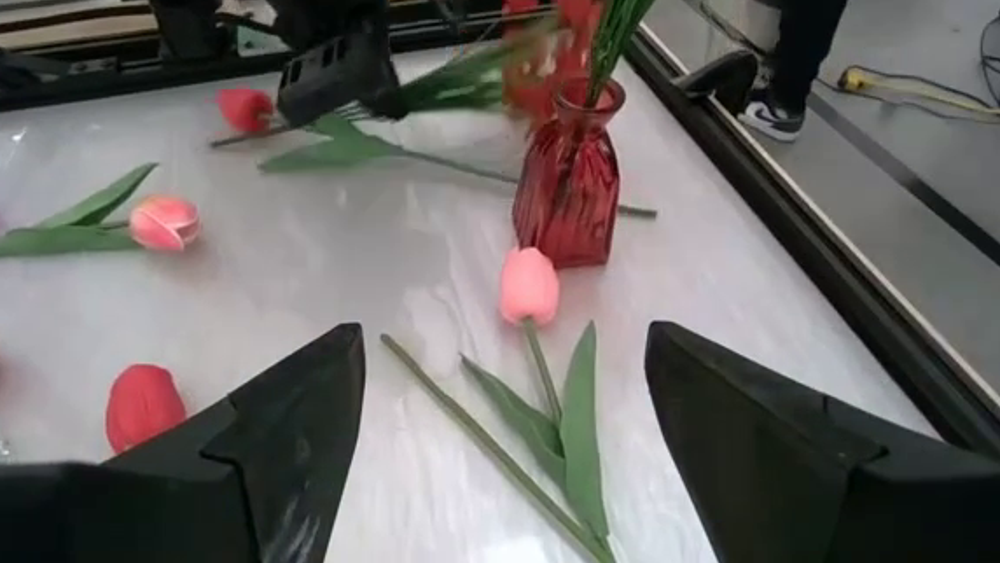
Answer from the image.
Left or right: where is the pink tulip relative to the jaws? Reply in plain English.
To bring the tool in line with the pink tulip, nudge it right.
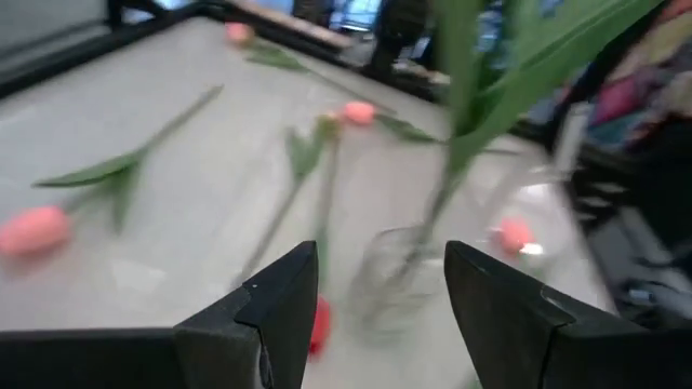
Left or right: where is the vase seen at column 395, row 275 relative to the jaws? Reply in plain English.
To bring the tool in line with the vase seen at column 395, row 275, nudge it right.
